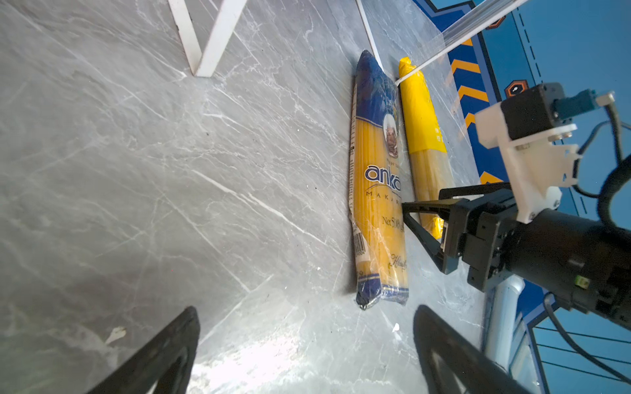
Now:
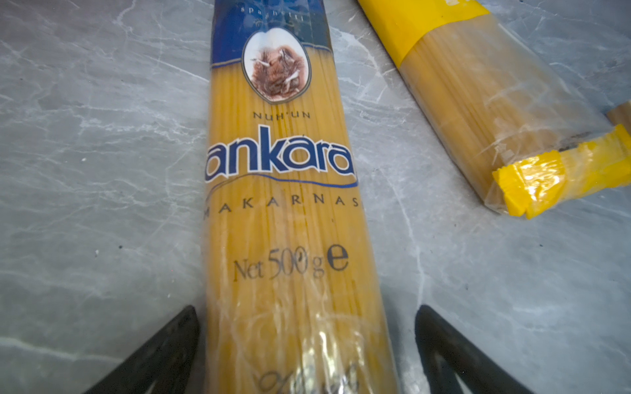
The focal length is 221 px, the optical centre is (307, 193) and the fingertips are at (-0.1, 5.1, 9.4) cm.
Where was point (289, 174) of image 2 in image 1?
[395, 191]
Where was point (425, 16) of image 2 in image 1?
[430, 140]
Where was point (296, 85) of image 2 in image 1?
[396, 151]
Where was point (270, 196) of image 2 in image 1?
[392, 197]
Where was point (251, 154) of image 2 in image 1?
[387, 177]
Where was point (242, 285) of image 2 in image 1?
[385, 226]
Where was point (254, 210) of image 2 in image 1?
[388, 200]
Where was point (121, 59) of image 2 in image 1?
[309, 70]
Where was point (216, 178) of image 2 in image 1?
[375, 181]
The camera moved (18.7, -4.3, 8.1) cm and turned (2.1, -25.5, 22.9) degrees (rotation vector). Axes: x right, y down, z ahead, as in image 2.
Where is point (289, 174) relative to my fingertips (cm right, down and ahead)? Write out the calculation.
Same point in image 1: (395, 191)
Lens distortion: small
Corrected for the turn = (395, 191) rotated by (-2.1, 25.5, -22.9) degrees = (531, 129)
Parallax in x = 531 - 289 = 242 px
Pixels from centre = 531 - 307 = 224 px
Depth = (focal length * move right - pixels from centre * move ahead) / parallax = (221 * 18.7 - 224 * 8.1) / 242 = (4132.7 - 1814.4) / 242 = 2318.3 / 242 = 9.6 cm
Right of the camera = (x - centre x) * depth / focal length = (289 - 307) * 9.6 / 221 = -0.8 cm
Down from the camera = (y - centre y) * depth / focal length = (174 - 193) * 9.6 / 221 = -0.8 cm
From the fingertips = (right, down, depth) - fingertips = (-0.8, -0.8, 9.6) - (-0.1, 5.1, 9.4) = (-0.7, -5.9, 0.2) cm
Between the fingers? no
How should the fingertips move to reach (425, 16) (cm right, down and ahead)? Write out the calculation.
Same point in image 1: (430, 140)
Lens distortion: small
Corrected for the turn = (430, 140) rotated by (-2.1, 25.5, -22.9) degrees = (558, 40)
Parallax in x = 558 - 425 = 133 px
Pixels from centre = 558 - 307 = 251 px
Depth = (focal length * move right - pixels from centre * move ahead) / parallax = (221 * 18.7 - 251 * 8.1) / 133 = (4132.7 - 2033.1) / 133 = 2099.6 / 133 = 15.8 cm
Right of the camera ≈ 8.4 cm
Down from the camera ≈ -11.8 cm
From the fingertips = (right, down, depth) - fingertips = (8.4, -11.8, 15.8) - (-0.1, 5.1, 9.4) = (8.5, -16.9, 6.4) cm
Between the fingers? no
